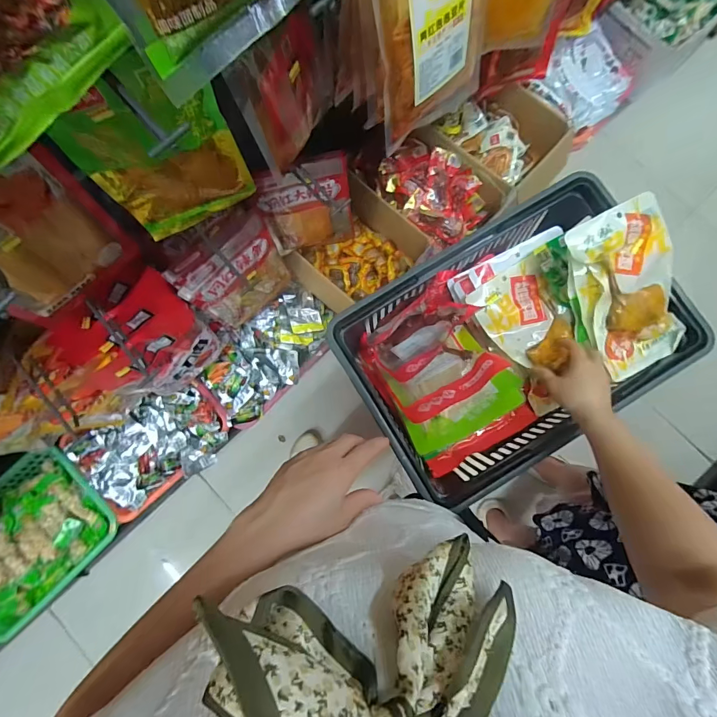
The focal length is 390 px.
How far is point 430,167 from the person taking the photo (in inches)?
39.16

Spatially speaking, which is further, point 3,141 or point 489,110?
point 489,110

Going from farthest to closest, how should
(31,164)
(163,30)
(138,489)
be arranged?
(138,489)
(31,164)
(163,30)

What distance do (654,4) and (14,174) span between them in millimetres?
1545

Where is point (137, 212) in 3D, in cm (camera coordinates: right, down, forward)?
(-30.4, -20.0, 53.0)

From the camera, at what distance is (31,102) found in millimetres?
261

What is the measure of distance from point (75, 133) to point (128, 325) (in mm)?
327

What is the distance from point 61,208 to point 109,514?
0.808m

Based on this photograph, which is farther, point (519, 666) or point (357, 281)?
point (357, 281)

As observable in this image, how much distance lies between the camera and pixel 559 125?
3.361 ft

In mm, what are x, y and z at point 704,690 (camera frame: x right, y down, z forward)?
(142, 137, 159)

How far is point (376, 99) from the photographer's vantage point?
513mm

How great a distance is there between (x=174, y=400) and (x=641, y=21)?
161.2 cm

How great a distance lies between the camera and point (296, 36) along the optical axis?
424mm

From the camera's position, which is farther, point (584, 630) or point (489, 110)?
point (489, 110)

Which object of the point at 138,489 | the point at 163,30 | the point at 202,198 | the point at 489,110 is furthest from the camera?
the point at 489,110

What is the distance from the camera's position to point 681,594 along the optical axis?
0.304 metres

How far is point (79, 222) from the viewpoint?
0.481 meters

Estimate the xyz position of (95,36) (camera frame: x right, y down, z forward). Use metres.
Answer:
(-0.180, -0.220, 0.264)

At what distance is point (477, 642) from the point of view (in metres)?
0.152

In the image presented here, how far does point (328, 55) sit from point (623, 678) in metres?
0.656

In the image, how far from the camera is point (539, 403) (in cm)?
59.9

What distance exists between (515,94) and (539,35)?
0.511 metres
